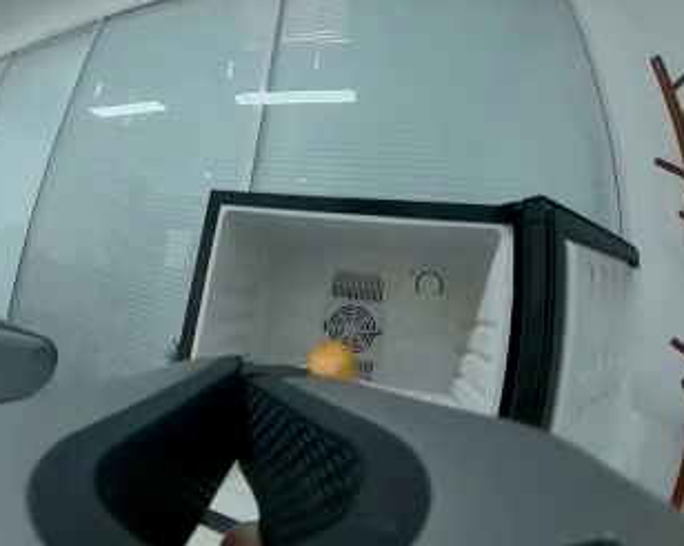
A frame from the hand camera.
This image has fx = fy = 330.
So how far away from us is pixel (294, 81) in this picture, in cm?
About 98.3 centimetres from the camera.
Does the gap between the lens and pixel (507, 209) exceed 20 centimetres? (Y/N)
Y
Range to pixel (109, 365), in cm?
The depth is 99.6 centimetres.
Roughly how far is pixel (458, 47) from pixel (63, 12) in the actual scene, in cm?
237.6 centimetres
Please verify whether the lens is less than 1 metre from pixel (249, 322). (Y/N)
Y
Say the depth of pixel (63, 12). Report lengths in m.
Approximately 1.212 metres.
